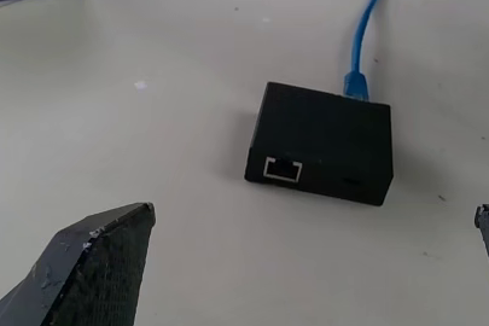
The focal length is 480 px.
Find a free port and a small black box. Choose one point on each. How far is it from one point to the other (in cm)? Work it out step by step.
Free port: at (279, 168), depth ≈ 18.0 cm
Small black box: at (319, 143), depth ≈ 18.0 cm
Offset across the image ≈ 1.8 cm
Depth offset = 18.0 − 18.0 = 0.0 cm
Total distance = √(offset across the image² + depth offset²) = √(1.8² + 0.0²) = 1.8 cm
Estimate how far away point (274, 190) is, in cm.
18.8
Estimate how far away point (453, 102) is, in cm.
24.1
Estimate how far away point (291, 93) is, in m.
0.197
